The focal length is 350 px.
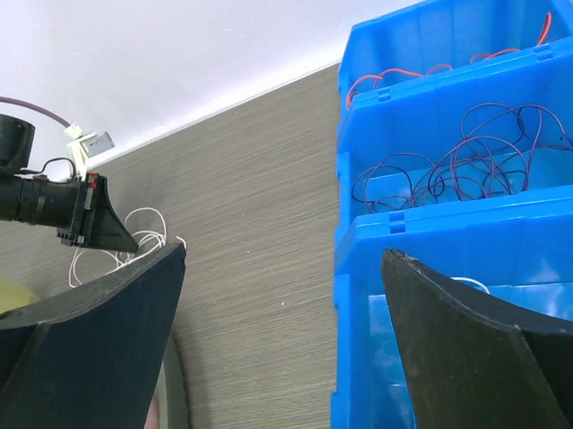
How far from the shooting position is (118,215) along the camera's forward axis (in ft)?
2.003

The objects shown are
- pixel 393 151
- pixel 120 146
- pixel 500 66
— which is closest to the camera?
pixel 500 66

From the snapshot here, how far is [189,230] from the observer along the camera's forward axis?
1.701 ft

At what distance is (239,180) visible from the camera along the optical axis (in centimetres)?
53.5

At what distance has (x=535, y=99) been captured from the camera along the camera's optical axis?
32.1cm

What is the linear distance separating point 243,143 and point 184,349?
33.2cm

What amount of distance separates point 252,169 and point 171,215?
148mm

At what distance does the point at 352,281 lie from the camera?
31.8 cm

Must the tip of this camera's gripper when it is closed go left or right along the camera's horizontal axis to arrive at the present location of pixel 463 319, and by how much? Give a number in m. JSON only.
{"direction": "right", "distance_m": 0.044}

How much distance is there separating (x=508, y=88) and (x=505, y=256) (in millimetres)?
158

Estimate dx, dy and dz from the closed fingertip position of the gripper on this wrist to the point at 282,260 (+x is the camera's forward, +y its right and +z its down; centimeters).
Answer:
(27.5, -0.4, 3.8)

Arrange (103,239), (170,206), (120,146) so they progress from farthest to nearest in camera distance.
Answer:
(120,146)
(170,206)
(103,239)

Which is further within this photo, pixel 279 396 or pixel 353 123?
pixel 353 123

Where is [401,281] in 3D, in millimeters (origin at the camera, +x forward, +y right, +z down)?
(125, 40, 24)

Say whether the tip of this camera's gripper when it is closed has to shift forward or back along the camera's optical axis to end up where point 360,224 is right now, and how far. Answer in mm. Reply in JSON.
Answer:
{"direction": "forward", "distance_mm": 126}

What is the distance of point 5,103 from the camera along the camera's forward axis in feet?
2.094

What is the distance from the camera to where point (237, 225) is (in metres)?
0.485

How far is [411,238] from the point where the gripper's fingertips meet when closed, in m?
0.145

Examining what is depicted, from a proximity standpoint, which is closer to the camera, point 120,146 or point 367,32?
point 367,32

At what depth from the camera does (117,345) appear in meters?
0.093

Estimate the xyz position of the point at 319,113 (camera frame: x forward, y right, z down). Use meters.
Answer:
(0.548, 0.049, -0.157)

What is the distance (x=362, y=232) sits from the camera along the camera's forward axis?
10.66 inches

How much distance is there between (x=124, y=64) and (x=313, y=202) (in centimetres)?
44.0

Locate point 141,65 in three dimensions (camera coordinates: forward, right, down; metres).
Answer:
(0.620, -0.260, -0.265)

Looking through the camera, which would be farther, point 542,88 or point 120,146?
point 120,146

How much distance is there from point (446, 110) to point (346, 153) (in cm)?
11.2

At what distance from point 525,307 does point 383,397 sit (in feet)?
0.471
